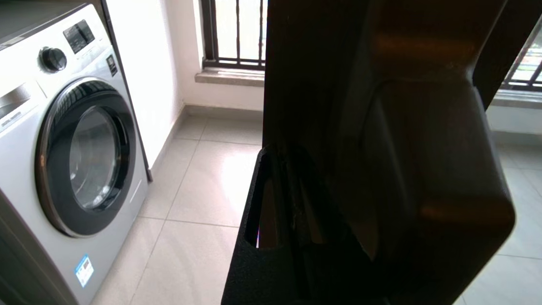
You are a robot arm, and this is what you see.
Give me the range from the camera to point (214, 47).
I'd say 1.82 m.
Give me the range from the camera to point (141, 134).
I'd say 1.36 m.
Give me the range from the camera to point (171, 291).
I'd say 1.11 m.
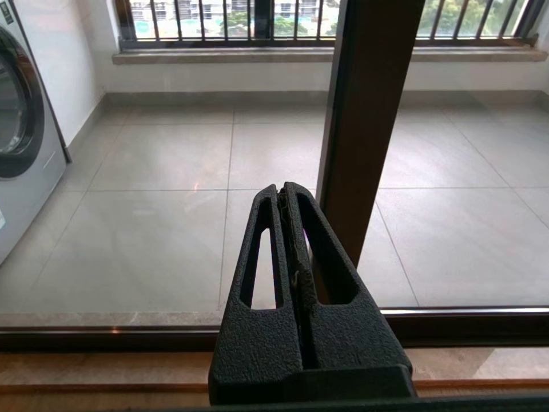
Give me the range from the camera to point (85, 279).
I'd say 1.16 m.
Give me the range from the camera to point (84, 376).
I'd say 0.86 m.
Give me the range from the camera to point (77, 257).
I'd say 1.23 m.
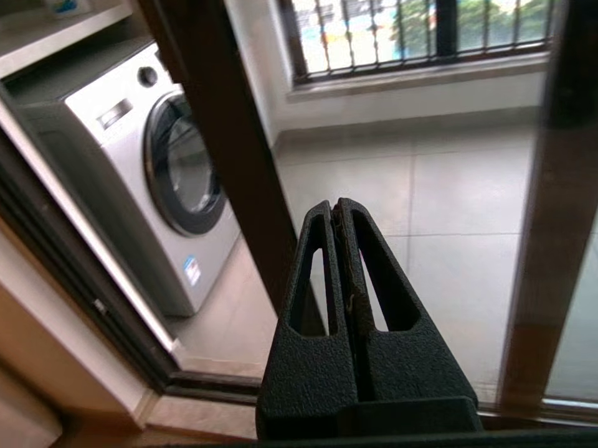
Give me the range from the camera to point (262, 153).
I'd say 0.56 m.
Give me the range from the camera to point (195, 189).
I'd say 1.33 m.
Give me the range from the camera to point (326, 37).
I'd say 2.08 m.
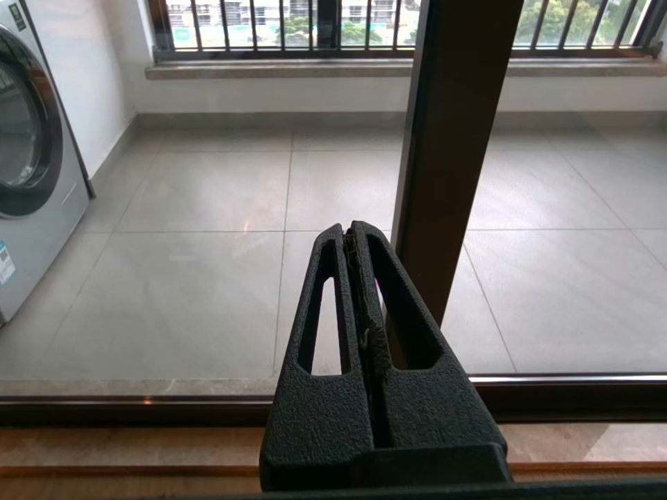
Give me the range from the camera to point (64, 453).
I'd say 0.87 m.
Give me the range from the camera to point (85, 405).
I'd say 0.91 m.
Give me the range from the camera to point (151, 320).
I'd say 1.19 m.
